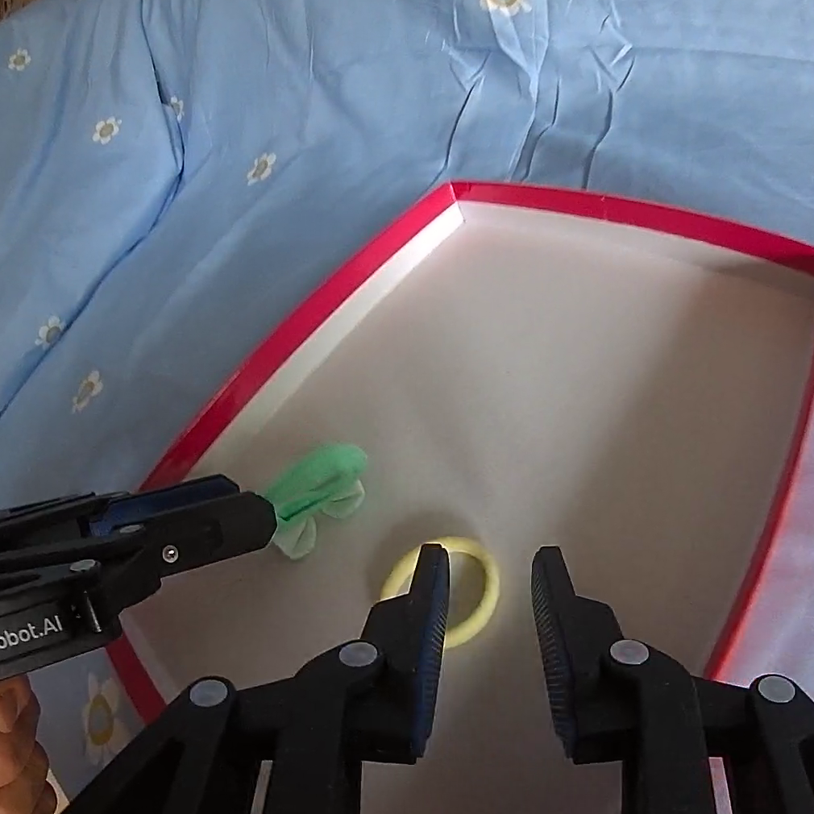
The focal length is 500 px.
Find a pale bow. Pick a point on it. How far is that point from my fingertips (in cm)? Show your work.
Where the fingertips would meet: at (485, 567), depth ≈ 12.9 cm
Pale bow: at (318, 487), depth ≈ 16.7 cm
Ahead = object depth - fingertip depth = 16.7 - 12.9 = 3.8 cm
Right of the fingertips ≈ -5.8 cm
Down from the fingertips ≈ -1.7 cm
Straight-line distance = √(ahead² + right² + down²) = √(3.8² + (-5.8)² + (-1.7)²) = 7.1 cm
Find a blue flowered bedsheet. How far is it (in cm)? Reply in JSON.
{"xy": [552, 39], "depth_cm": 31.4}
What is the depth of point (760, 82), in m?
0.26
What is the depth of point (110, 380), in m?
0.33
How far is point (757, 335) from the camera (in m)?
0.18
